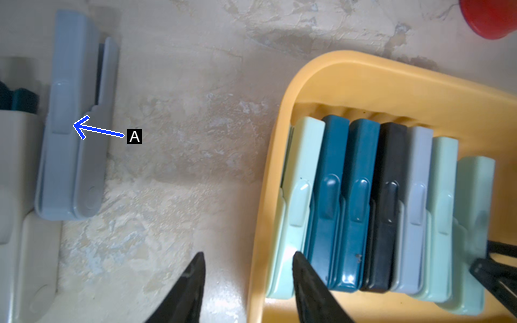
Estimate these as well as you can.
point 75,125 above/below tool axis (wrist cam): Up: 1.9 inches
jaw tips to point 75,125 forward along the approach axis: 2.5 inches
